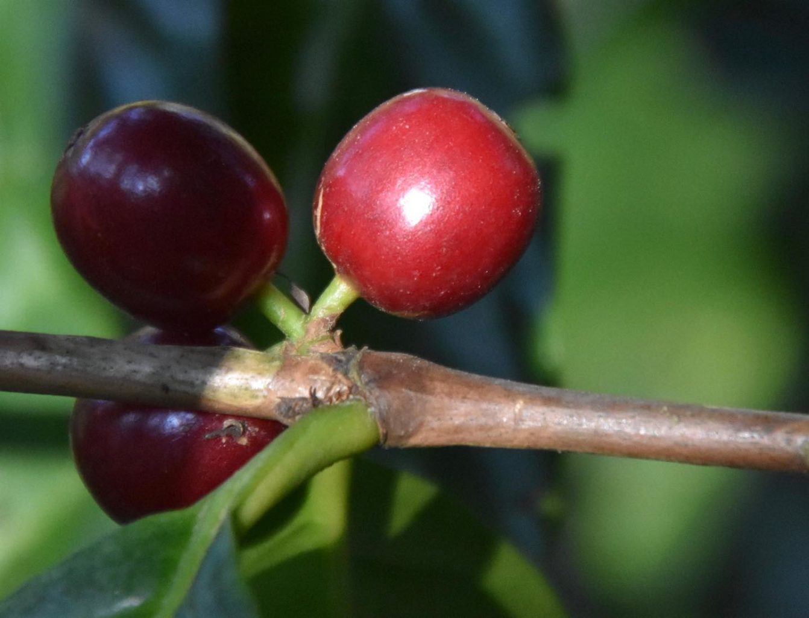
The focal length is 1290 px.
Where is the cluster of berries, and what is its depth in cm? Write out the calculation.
Pixel: (233, 238)
Endpoints: (75, 408), (512, 133)
Size in the image = √((512 − 75)² + (408 − 133)²) = 516 px
Actual size ≈ 3.1 cm
Depth = focal length × actual size ÷ size in the image = 1290 × 3.1 ÷ 516 = 7.8 cm
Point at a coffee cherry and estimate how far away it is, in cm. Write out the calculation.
Pixel: (169, 213)
Endpoints: (72, 140), (261, 283)
Size in the image = √((261 − 72)² + (283 − 140)²) = 237 px
Actual size ≈ 1.4 cm
Depth = focal length × actual size ÷ size in the image = 1290 × 1.4 ÷ 237 = 7.6 cm
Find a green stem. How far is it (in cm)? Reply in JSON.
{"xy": [304, 456], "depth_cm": 7.0}
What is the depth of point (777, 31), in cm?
10.3
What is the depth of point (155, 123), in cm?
7.9
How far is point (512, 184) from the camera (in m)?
0.077
